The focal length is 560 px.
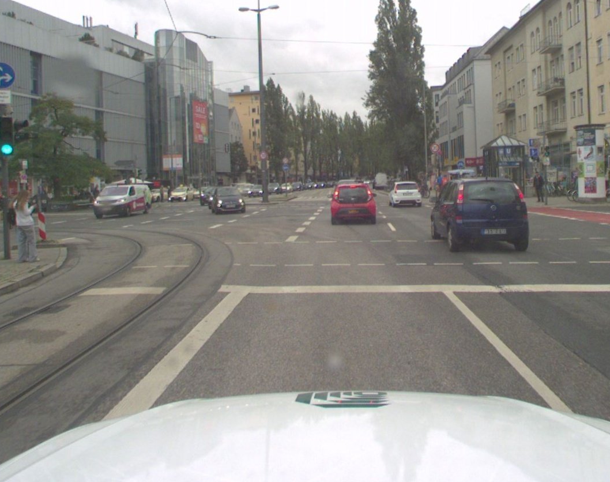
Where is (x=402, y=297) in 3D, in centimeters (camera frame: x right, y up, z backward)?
(128, -71, -738)

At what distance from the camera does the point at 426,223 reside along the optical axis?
19545 millimetres

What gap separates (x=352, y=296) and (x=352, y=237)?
25.9 feet

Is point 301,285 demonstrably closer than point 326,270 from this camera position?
Yes

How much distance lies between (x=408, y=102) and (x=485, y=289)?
7236 cm

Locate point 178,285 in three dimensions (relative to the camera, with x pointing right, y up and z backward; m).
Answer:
(-1.93, -0.64, -8.86)

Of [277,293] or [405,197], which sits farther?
[405,197]

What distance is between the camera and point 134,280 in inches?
366

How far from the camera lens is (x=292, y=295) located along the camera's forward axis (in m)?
7.81

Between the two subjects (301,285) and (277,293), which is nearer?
(277,293)

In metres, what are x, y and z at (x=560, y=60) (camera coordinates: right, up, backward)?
(24.29, 16.90, -50.39)

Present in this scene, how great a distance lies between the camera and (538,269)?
9461mm

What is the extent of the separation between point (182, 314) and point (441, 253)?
6845mm

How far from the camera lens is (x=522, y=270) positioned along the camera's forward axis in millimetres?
9317

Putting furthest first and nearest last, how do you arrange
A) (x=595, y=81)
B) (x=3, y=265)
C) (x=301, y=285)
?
(x=595, y=81) > (x=3, y=265) > (x=301, y=285)

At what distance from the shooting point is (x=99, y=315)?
694 centimetres

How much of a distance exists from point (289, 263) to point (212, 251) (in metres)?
3.01

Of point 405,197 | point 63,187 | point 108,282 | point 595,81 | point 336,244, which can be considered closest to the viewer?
point 108,282

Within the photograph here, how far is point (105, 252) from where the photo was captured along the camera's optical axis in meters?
13.8

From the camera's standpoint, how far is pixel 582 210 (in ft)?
78.8

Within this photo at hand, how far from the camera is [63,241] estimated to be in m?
17.6

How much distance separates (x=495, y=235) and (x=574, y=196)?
21.6 metres

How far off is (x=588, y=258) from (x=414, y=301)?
546 cm
